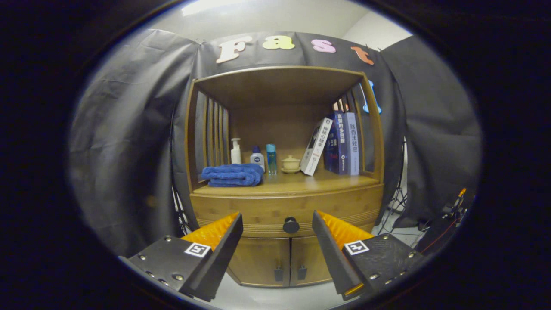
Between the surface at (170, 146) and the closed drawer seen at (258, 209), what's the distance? 678 mm
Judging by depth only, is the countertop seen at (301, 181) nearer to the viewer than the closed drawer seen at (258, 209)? Nope
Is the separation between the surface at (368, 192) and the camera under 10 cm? Nope
